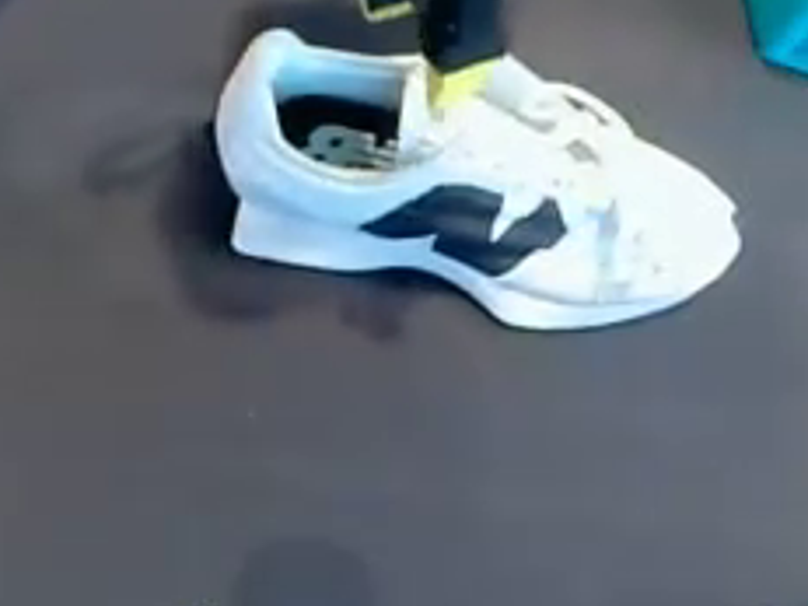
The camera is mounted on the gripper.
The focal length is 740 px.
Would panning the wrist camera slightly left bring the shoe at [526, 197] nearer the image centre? no
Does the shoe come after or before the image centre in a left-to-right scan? after
